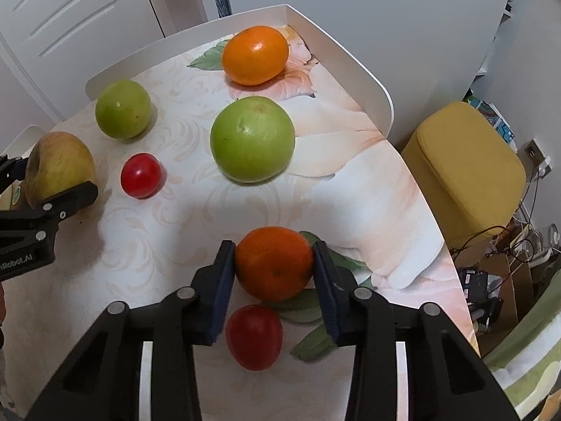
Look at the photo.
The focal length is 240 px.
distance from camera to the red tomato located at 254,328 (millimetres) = 93
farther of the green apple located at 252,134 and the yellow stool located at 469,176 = yellow stool
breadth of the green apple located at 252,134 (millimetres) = 49
